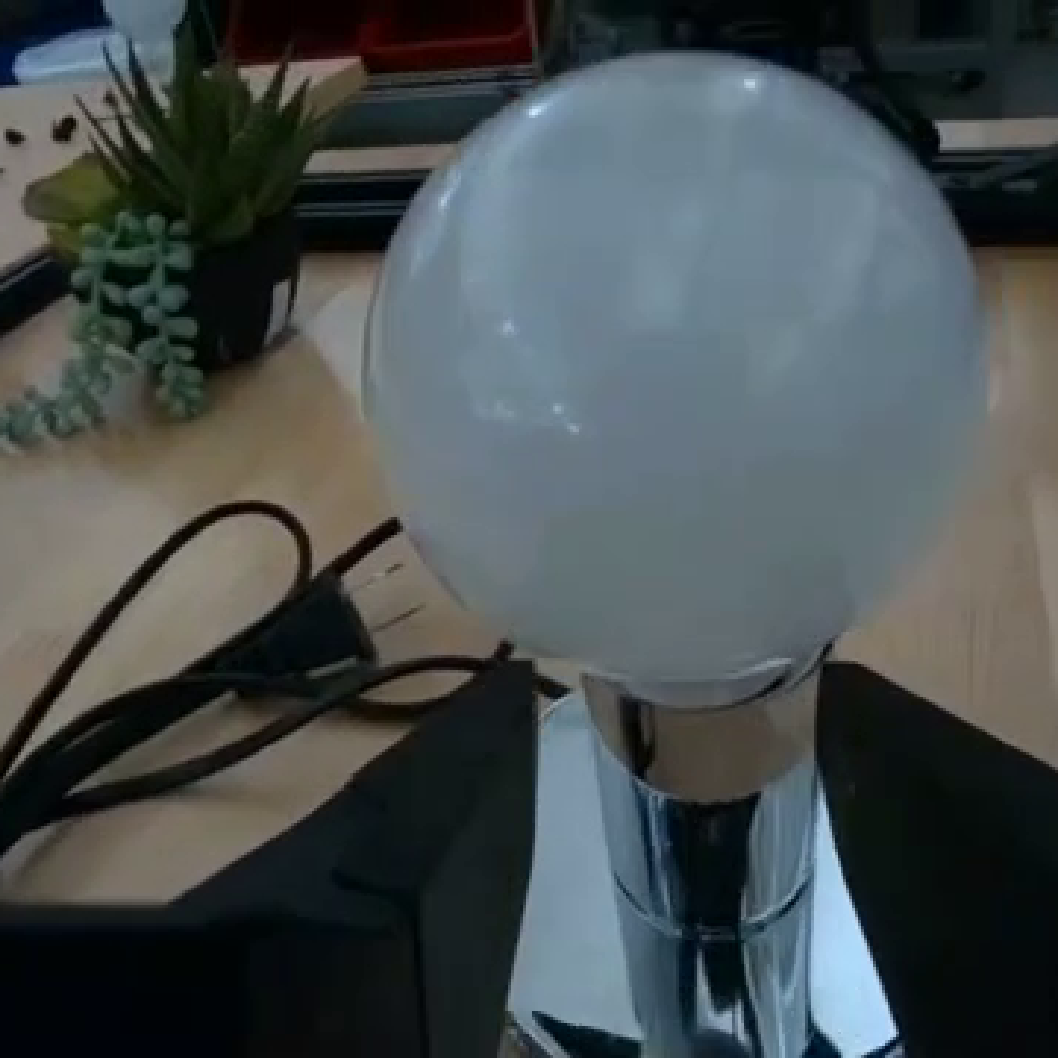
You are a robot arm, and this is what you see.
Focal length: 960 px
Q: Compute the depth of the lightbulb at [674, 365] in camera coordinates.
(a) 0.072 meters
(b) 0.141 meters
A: (a) 0.072 meters
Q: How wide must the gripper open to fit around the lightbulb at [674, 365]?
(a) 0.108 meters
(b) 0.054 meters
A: (b) 0.054 meters
